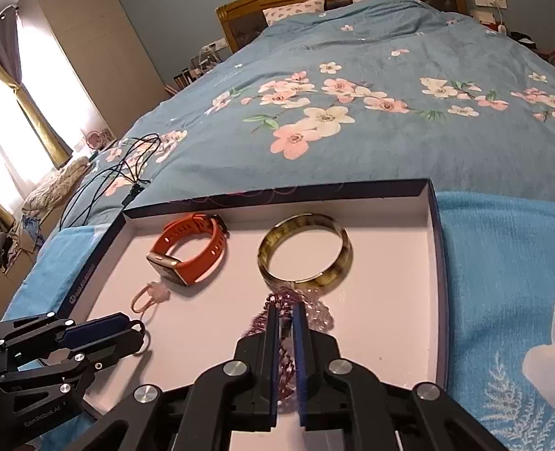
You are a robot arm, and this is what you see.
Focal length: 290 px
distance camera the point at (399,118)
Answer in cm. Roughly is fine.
42 cm
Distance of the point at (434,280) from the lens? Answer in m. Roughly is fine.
0.13 m
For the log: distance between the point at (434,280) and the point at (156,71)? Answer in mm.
3102 mm
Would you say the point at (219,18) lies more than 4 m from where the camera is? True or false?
false
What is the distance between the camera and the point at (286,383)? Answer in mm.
123 mm
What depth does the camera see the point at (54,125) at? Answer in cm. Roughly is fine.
180 cm
